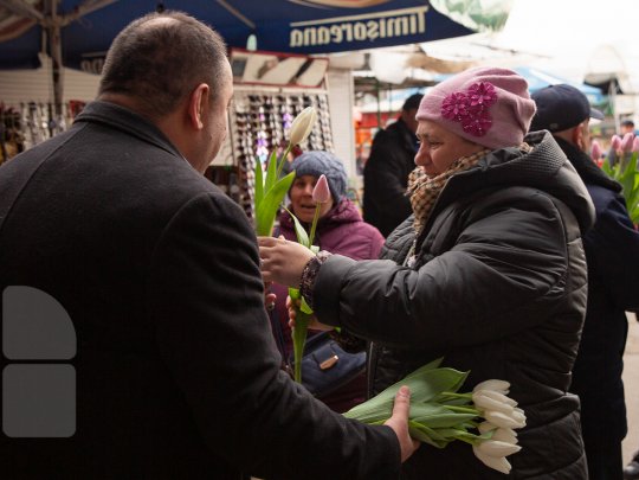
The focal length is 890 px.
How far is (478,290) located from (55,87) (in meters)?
4.34

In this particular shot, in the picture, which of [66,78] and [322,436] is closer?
[322,436]

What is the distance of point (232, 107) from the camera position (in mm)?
5983

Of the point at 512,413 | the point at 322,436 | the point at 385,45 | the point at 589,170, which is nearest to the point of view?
the point at 322,436

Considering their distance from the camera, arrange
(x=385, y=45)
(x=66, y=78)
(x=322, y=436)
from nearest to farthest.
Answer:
(x=322, y=436) → (x=385, y=45) → (x=66, y=78)

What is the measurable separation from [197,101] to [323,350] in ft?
6.88

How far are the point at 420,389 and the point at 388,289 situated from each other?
0.25 metres

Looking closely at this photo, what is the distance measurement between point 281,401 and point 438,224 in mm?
857

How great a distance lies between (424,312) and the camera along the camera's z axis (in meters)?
2.09

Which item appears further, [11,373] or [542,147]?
[542,147]

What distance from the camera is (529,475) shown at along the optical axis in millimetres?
2243

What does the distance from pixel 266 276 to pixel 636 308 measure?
182 cm

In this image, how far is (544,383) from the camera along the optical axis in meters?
2.27

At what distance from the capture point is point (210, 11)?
6801mm

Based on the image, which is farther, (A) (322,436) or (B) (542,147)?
(B) (542,147)

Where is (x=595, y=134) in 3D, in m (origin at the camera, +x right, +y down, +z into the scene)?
(7.11, -2.71, 23.08)

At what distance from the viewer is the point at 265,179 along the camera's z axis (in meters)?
2.61

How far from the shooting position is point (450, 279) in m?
2.09

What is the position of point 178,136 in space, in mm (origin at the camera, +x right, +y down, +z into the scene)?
(-278, -202, 1754)

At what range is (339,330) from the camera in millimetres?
2755

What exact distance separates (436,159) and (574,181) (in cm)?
36

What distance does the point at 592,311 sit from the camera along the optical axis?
3.44 meters

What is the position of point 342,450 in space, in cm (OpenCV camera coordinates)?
(4, 40, 172)
